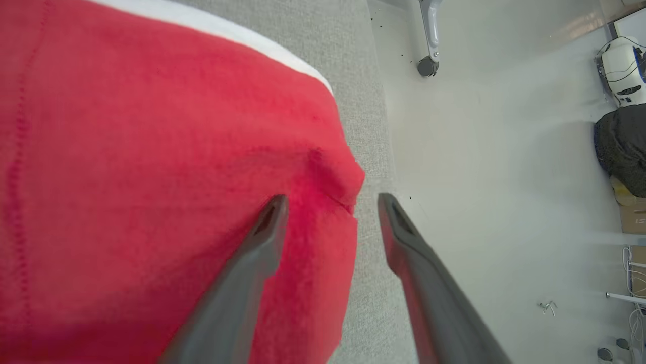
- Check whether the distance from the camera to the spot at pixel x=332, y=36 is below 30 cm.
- yep
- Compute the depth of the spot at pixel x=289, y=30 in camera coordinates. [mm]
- 171 mm
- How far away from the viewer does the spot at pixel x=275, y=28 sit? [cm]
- 16.4 cm
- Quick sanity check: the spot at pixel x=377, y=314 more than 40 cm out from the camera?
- nope
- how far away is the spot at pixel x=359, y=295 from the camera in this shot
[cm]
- 17.6 cm
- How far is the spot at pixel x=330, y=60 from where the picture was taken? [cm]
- 19.1 cm
